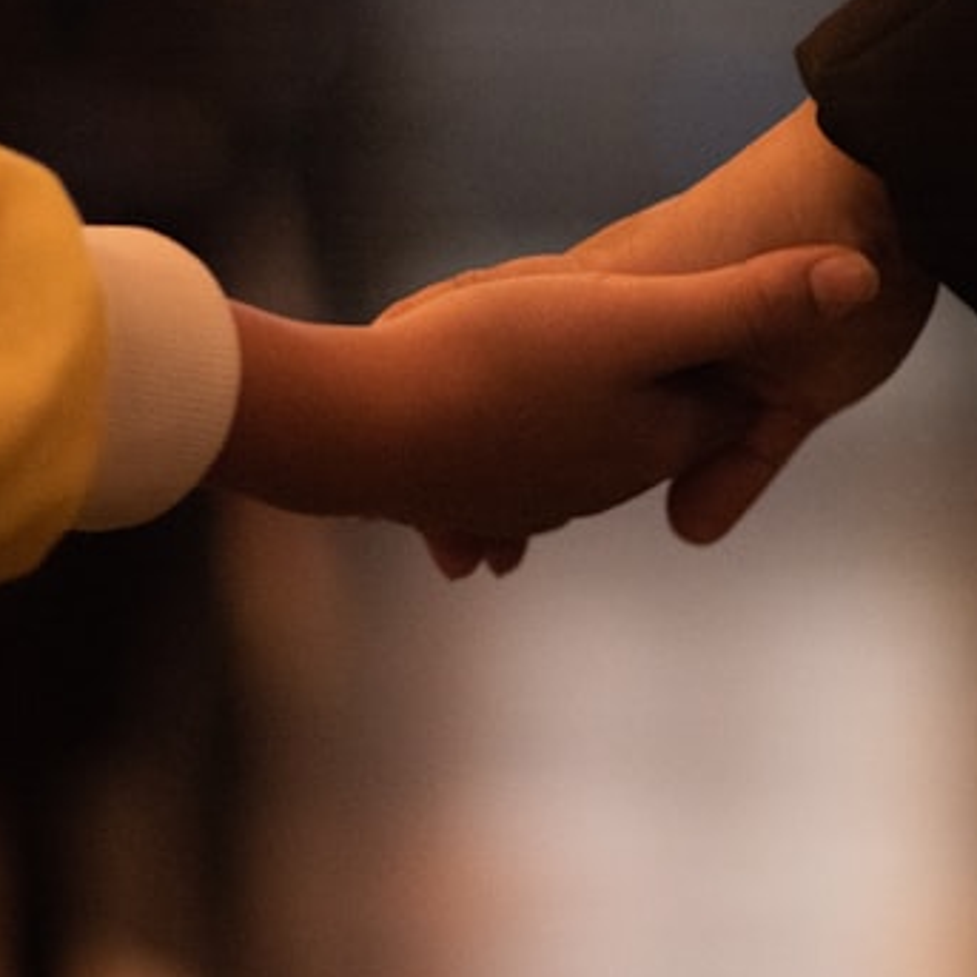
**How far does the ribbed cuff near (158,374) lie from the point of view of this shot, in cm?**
112.5

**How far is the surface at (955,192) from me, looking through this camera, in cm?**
124.3

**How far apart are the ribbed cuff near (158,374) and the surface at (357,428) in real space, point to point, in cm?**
12.3

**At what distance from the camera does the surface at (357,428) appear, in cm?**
123.8

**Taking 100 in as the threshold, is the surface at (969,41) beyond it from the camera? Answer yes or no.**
No

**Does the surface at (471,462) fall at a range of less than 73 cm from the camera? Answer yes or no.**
No

